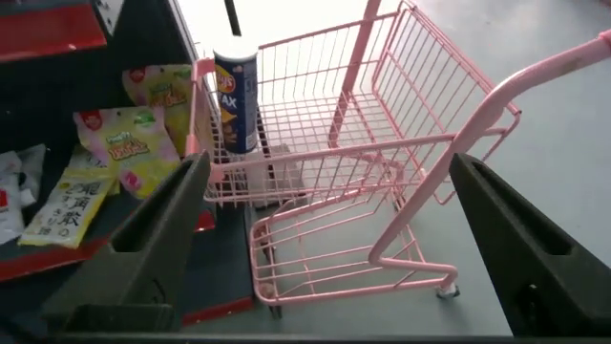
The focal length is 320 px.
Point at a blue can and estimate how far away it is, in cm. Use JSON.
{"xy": [236, 100], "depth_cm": 53.2}
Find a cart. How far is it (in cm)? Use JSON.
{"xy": [425, 191], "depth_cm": 51.1}
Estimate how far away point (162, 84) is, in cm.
66.9
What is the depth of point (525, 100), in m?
1.66
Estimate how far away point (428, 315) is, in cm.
105.1
